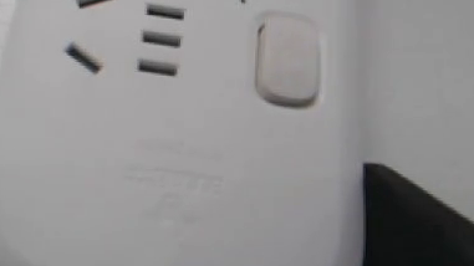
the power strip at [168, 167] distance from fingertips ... 19 millimeters
